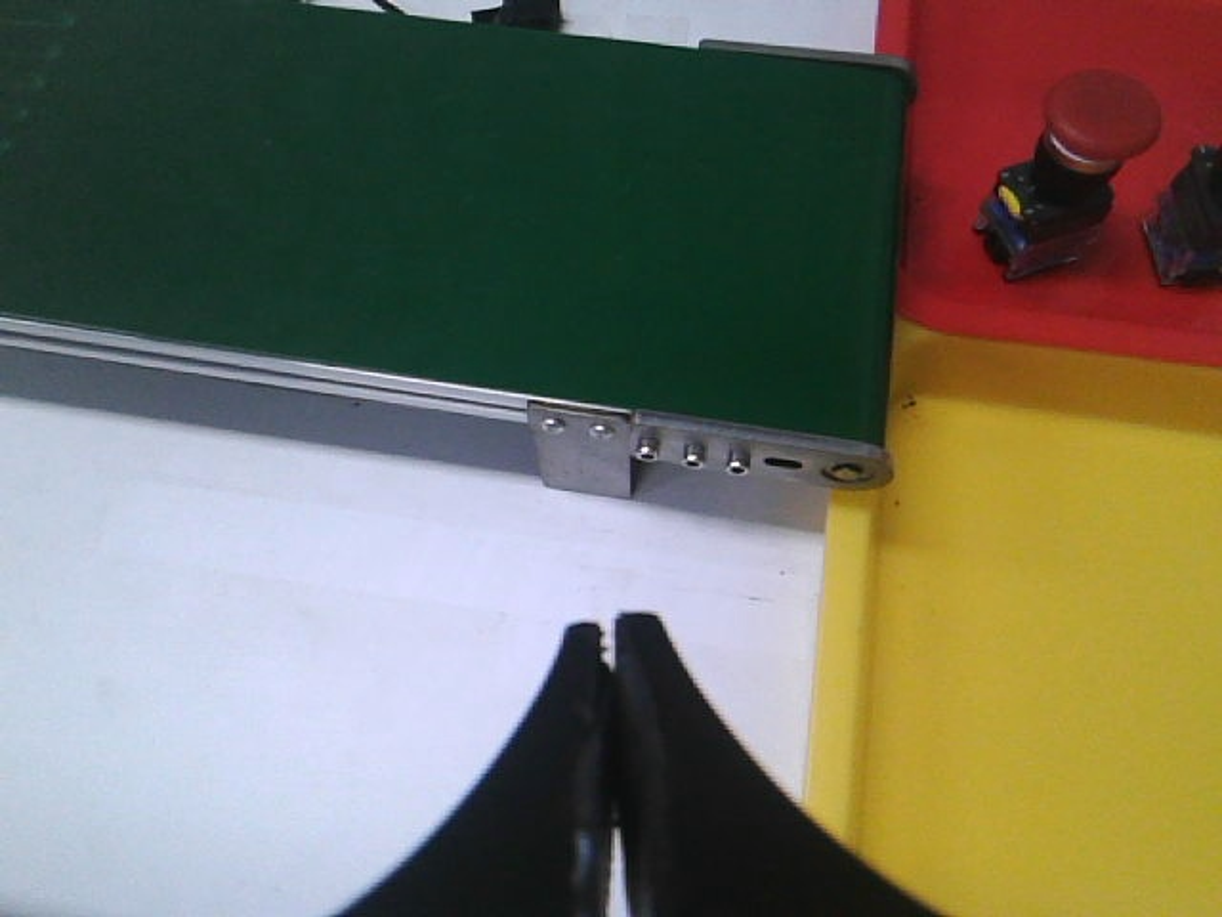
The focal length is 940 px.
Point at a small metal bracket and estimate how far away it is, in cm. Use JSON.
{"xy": [583, 447], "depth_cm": 31.0}
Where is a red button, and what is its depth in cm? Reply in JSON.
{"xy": [1104, 115], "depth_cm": 31.3}
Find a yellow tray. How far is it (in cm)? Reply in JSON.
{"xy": [1016, 749], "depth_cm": 30.6}
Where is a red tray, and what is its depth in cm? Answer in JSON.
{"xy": [986, 58], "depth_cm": 42.6}
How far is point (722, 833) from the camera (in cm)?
6.9
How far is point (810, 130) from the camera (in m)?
0.327
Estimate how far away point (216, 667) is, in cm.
32.9
